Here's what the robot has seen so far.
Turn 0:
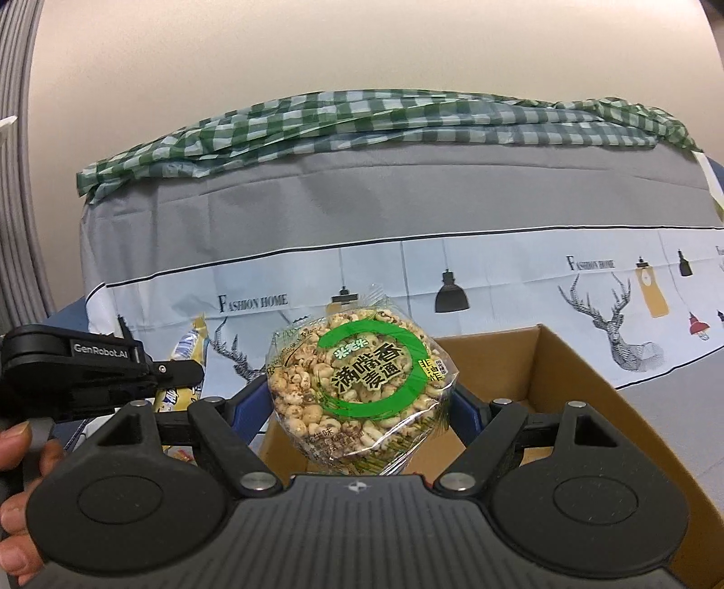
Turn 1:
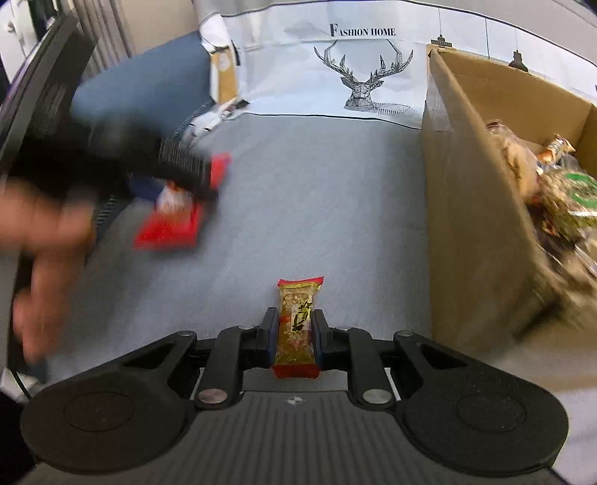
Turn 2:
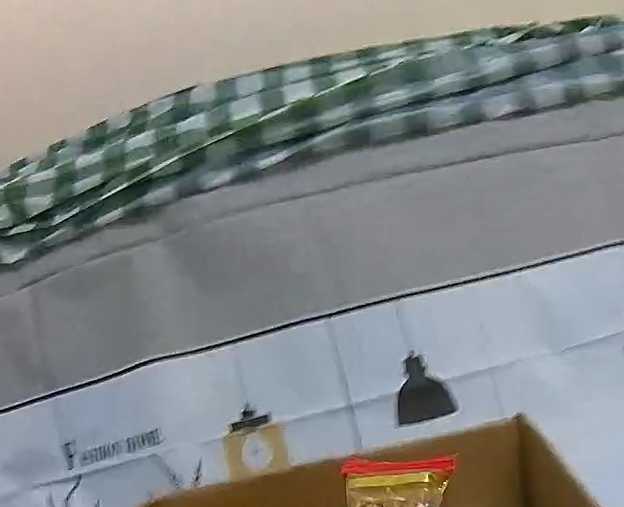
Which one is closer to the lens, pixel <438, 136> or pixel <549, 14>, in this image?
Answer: Pixel <438, 136>
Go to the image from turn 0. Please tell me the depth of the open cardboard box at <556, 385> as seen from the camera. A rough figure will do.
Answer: About 31 centimetres
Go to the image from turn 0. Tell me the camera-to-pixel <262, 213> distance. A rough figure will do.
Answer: About 53 centimetres
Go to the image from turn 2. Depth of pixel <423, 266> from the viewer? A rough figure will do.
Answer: About 66 centimetres
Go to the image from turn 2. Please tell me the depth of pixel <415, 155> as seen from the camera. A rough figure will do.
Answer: About 70 centimetres
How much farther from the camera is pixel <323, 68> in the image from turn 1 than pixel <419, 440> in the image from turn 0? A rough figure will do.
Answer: 34 centimetres
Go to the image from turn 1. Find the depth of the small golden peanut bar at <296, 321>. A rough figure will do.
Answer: About 14 centimetres
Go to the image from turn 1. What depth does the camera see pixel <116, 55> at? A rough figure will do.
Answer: About 60 centimetres
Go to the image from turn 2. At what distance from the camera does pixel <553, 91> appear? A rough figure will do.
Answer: About 70 centimetres
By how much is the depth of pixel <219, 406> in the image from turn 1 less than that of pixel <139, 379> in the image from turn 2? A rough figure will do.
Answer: 62 centimetres
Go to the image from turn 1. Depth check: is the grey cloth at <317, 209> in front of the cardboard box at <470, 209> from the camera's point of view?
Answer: No
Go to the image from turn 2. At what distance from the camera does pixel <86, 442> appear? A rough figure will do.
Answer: About 66 centimetres
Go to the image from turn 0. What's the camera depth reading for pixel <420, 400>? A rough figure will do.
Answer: About 11 centimetres
